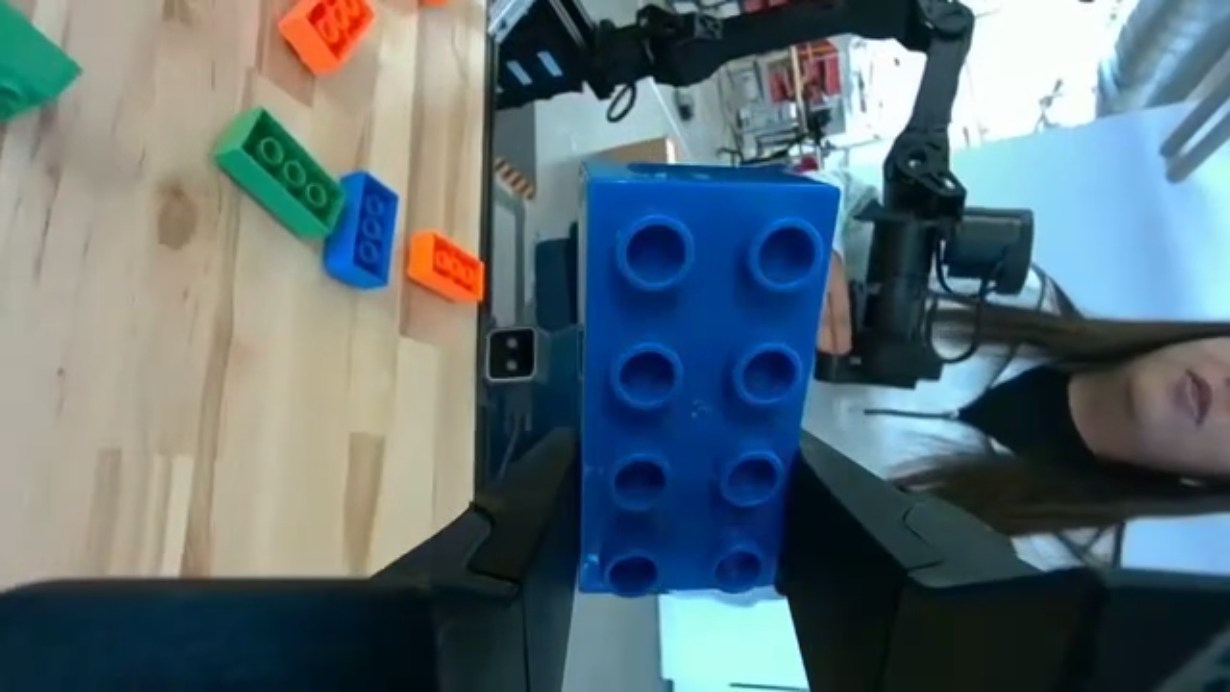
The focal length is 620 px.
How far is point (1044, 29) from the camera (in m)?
2.95
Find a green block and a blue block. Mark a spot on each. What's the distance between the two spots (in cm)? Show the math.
Green block: at (271, 166), depth ≈ 31.9 cm
Blue block: at (706, 239), depth ≈ 8.7 cm
Gap across the image ≈ 20.7 cm
Depth gap = 31.9 - 8.7 = 23.2 cm
Total distance = √(gap across the image² + depth gap²) = √(20.7² + 23.2²) = 31.1 cm
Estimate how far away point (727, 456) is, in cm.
9.8
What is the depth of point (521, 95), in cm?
82.8
